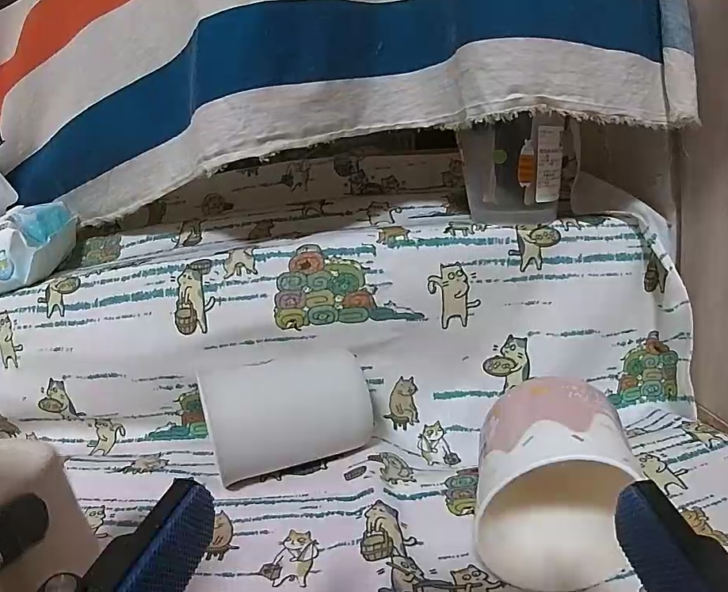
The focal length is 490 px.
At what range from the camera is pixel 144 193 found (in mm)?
405

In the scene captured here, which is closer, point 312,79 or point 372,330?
point 312,79

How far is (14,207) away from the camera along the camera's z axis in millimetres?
403

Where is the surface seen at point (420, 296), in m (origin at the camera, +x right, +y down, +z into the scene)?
(0.042, 0.000, 0.361)

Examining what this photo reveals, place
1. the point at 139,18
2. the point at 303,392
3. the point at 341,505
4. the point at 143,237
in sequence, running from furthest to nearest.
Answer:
1. the point at 143,237
2. the point at 139,18
3. the point at 303,392
4. the point at 341,505

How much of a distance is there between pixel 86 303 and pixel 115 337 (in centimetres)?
3.9

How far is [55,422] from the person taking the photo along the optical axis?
0.376 metres

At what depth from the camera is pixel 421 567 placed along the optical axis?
8.75 inches

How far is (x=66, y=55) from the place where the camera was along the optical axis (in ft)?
1.153

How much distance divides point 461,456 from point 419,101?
0.921ft

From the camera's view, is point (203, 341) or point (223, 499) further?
point (203, 341)

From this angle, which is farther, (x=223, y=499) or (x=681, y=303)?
(x=681, y=303)

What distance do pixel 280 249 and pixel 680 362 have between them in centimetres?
35.0

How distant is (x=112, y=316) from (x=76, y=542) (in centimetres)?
22.1

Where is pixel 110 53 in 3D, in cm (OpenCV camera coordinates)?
(-22.6, -21.6, 34.8)

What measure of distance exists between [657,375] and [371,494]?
29.0 centimetres

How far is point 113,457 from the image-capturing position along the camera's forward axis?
1.162 ft

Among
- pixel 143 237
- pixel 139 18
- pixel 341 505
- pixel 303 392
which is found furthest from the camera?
pixel 143 237

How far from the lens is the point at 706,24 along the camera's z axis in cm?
26.3

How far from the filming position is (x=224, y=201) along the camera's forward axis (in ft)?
1.650

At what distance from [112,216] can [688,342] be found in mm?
543

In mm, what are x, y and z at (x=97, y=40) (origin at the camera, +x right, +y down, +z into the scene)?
(-242, -231, 344)

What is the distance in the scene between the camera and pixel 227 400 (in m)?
0.291
